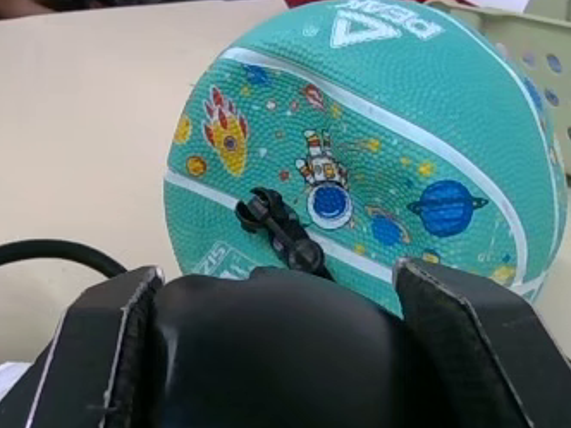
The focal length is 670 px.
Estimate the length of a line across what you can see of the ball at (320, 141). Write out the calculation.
Physical span ≈ 16.1 cm
Endpoints: (183, 116), (565, 186)
Apparent span = √((565 − 183)² + (186 − 116)²) = 388 px
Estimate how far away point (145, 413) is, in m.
0.07
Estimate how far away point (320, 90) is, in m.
0.25
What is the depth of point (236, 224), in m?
0.28
